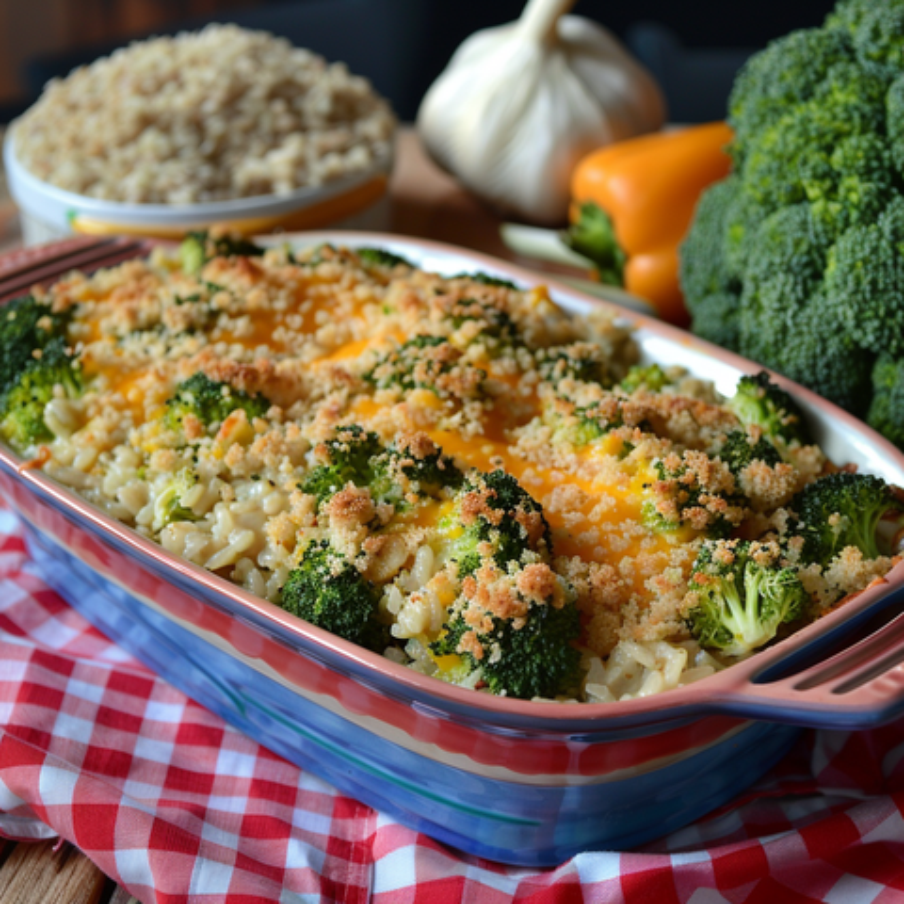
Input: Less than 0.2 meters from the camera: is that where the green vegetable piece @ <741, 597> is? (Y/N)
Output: N
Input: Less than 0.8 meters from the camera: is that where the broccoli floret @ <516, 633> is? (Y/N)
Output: Y
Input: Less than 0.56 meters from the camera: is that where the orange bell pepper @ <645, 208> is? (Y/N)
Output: N
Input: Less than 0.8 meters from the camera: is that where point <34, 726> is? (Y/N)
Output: Y
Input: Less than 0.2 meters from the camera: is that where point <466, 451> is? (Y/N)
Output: N
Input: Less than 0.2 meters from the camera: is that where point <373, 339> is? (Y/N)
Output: N
